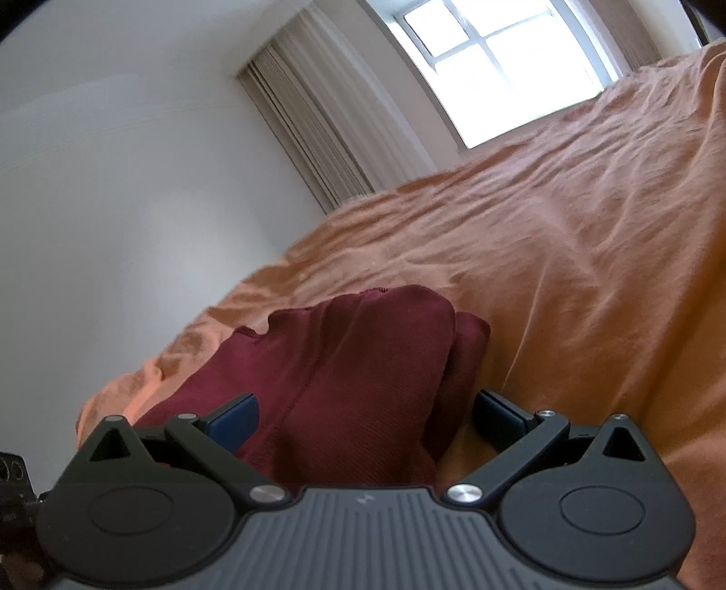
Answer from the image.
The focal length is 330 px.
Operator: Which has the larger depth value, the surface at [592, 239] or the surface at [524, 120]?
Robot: the surface at [524, 120]
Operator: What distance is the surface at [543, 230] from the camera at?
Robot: Approximately 0.208 metres.
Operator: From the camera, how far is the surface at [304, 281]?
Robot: Depth: 0.546 metres.
